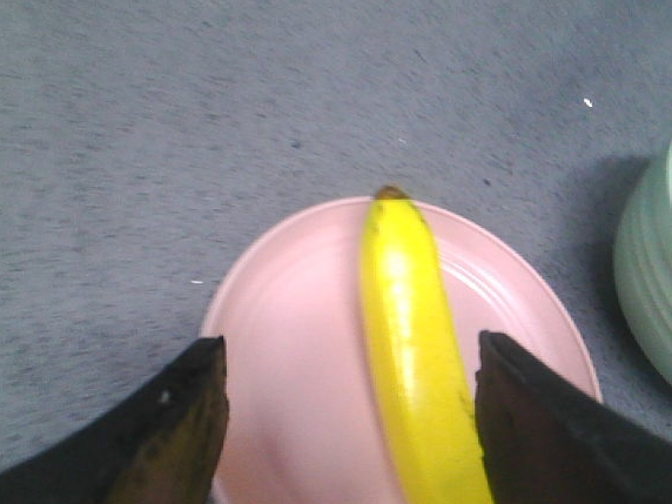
Q: So is the plate at x=294, y=368 further from the camera than 8 in, would you say? Answer yes or no.
A: Yes.
Q: how far is the plate at x=294, y=368 from the surface at x=252, y=295 in real life
A: Approximately 1.5 in.
Q: How far does the surface at x=343, y=398 lie from the point of view of this shot?
A: Approximately 10.7 in.
Q: distance from camera to the surface at x=617, y=55?
A: Approximately 19.1 in.
Q: At what distance from the camera does the surface at x=252, y=295 appear?
A: Approximately 10.8 in.
Q: What's the camera depth reading for the surface at x=450, y=333?
A: Approximately 9.9 in.
Q: Please determine how far apart the surface at x=617, y=55 and the surface at x=539, y=129 are.
A: Approximately 5.6 in.
Q: Depth to the surface at x=429, y=9, please.
A: Approximately 17.3 in.
